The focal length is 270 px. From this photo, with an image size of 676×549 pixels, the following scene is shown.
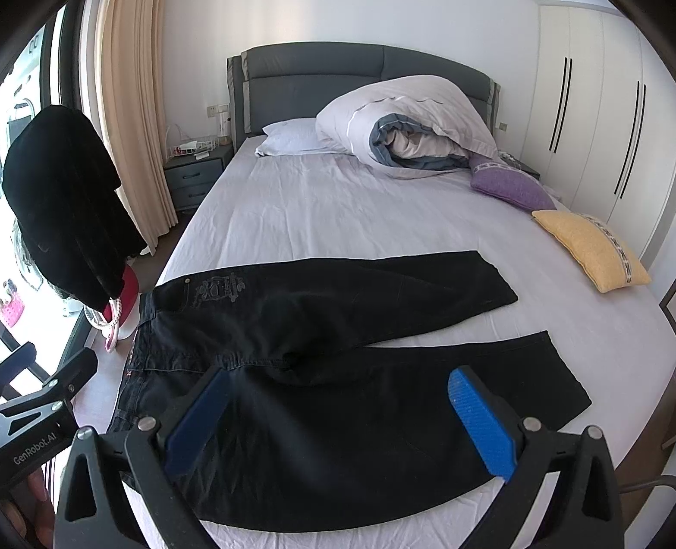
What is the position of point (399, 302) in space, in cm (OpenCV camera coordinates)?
(10.2, 4.6, 43.6)

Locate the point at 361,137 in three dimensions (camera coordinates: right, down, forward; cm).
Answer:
(8.9, -53.2, 93.7)

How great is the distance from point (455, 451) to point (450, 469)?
2.5 cm

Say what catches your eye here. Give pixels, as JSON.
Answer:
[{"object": "wardrobe", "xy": [597, 122]}]

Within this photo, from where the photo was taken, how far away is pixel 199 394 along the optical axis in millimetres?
82

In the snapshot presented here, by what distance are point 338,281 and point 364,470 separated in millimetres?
306

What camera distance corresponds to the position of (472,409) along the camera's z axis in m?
0.086

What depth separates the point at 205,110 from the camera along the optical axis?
1.997m

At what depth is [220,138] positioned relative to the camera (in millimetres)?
2208

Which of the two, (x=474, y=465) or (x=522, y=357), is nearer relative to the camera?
(x=474, y=465)

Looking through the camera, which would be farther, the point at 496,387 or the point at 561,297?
the point at 561,297

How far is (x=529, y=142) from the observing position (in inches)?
87.47

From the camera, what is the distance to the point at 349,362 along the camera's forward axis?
13.67 inches

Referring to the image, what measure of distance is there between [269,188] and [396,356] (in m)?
0.730

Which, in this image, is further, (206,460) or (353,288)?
(353,288)

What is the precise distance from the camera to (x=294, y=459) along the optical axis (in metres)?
0.235

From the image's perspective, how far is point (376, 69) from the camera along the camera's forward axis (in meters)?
1.658

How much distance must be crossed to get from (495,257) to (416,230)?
224mm
